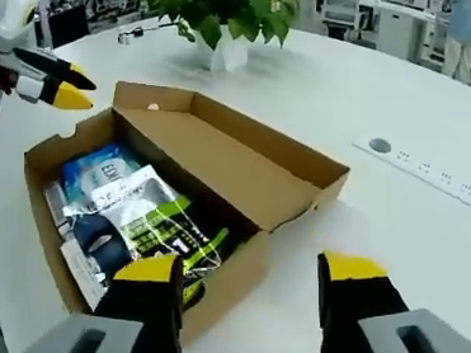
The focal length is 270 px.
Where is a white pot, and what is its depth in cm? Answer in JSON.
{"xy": [229, 55], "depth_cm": 66.5}
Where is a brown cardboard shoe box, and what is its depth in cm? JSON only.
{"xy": [257, 178], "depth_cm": 29.4}
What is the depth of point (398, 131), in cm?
44.6
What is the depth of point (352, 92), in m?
0.58
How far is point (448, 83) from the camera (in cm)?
66.0
